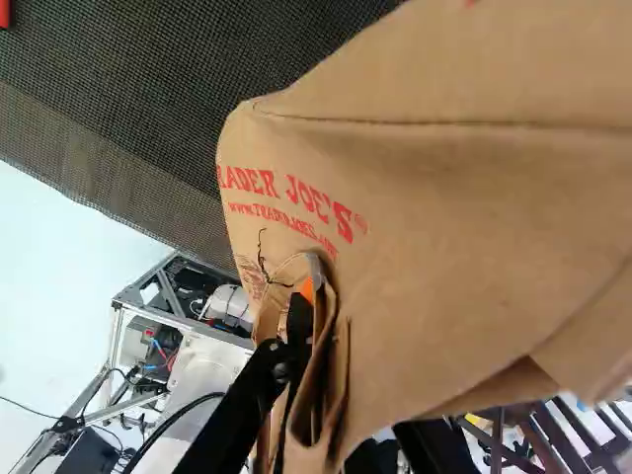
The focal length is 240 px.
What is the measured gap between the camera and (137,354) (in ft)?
2.283

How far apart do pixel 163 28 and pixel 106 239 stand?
47.10 inches

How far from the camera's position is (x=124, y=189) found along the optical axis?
1.154 feet

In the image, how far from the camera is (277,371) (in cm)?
11.8

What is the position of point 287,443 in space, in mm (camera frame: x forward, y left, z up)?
(83, 13, -70)

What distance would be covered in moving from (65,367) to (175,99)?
2.112 metres

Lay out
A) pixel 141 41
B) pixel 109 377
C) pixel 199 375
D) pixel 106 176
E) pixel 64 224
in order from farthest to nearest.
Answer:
pixel 64 224 > pixel 109 377 > pixel 199 375 > pixel 106 176 > pixel 141 41

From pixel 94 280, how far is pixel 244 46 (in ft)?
4.804

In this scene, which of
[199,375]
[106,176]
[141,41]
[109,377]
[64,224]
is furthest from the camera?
[64,224]

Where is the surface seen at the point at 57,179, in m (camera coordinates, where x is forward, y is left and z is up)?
(0.343, 0.406, 0.103)

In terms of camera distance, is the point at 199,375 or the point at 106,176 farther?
the point at 199,375

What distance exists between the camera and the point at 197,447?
81 millimetres

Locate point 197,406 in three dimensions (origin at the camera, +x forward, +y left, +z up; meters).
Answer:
(0.517, 0.284, -0.354)

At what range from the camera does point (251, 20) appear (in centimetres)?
30.2

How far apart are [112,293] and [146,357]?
769mm

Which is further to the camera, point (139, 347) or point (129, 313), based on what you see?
point (139, 347)

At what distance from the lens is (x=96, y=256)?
1126 millimetres

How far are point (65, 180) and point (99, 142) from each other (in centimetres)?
9.0

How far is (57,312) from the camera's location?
1.271m

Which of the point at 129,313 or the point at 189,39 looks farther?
the point at 129,313

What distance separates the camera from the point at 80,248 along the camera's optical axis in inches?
43.63

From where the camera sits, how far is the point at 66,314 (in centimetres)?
127.5

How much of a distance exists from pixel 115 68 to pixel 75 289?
1.474 meters
